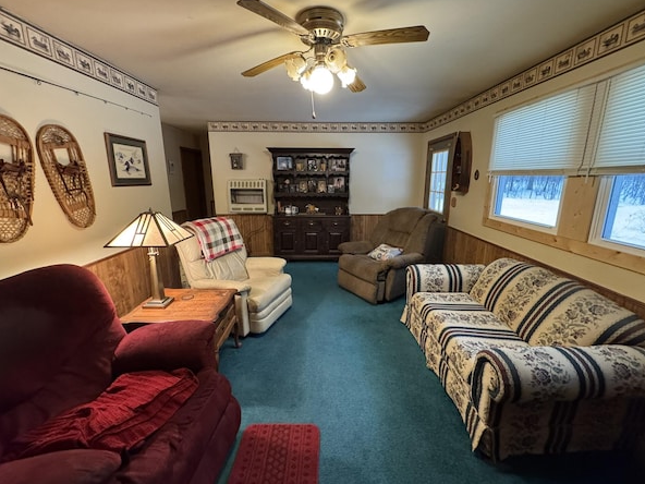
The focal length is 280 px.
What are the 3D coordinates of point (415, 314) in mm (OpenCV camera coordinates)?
(819, 631, 2454)

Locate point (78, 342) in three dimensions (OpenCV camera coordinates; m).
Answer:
(-1.10, 0.46, 1.33)

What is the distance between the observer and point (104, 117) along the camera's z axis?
2188 millimetres

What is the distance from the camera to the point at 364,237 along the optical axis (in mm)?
5104

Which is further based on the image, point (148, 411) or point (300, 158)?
point (300, 158)

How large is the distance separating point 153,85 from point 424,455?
11.7 ft

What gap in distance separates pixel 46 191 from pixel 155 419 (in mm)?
1482

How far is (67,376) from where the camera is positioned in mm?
1255

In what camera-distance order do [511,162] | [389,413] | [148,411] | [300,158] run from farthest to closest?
1. [300,158]
2. [511,162]
3. [389,413]
4. [148,411]

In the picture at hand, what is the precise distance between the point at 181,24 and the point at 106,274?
173 centimetres

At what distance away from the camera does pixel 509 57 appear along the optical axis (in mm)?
2016

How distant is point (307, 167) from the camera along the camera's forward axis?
469 centimetres

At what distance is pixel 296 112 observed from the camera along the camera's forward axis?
393 cm

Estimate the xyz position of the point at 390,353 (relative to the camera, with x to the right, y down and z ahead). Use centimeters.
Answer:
(57, 92, 232)

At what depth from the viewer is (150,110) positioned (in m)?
2.79

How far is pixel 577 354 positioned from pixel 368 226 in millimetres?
3887

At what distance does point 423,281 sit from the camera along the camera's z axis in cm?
250

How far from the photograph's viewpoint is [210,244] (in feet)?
8.77

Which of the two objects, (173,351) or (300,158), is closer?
(173,351)

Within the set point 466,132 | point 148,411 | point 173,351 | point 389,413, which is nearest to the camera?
point 148,411

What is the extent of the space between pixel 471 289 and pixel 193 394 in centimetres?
226

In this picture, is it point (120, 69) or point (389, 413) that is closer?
point (389, 413)

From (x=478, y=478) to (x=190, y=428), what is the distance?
1.37 metres
